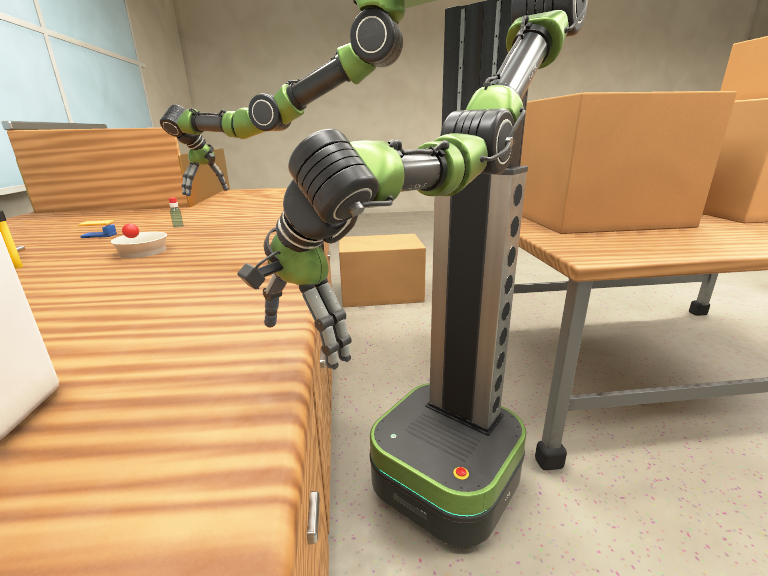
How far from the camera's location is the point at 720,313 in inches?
110.73

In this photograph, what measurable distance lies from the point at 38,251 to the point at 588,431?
2.21 metres

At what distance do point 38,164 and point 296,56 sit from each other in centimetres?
466.4

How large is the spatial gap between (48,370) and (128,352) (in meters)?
0.12

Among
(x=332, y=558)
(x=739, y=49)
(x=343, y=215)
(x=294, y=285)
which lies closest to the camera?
(x=343, y=215)

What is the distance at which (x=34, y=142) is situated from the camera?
1.77m

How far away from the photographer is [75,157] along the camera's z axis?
5.945 ft

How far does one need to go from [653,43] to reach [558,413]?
7.17 metres

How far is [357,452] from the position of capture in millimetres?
1658

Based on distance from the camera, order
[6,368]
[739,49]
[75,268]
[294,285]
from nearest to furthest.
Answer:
[6,368] < [294,285] < [75,268] < [739,49]

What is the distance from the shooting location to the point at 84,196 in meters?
1.88

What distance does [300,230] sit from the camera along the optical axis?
435 millimetres

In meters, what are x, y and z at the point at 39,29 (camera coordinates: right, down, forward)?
(-2.329, -1.748, 2.637)

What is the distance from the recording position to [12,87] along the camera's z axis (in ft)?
7.87

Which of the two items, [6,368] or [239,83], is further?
[239,83]

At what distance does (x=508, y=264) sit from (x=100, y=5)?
4.29 metres

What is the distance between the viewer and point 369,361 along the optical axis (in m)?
2.31

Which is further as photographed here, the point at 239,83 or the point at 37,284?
the point at 239,83

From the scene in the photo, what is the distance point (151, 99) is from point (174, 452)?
518.4 centimetres

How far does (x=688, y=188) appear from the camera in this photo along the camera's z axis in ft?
5.17

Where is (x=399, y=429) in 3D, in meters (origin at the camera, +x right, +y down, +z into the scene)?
(0.056, 0.515, 1.420)

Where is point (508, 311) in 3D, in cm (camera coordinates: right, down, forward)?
(41.0, 7.7, 128.4)
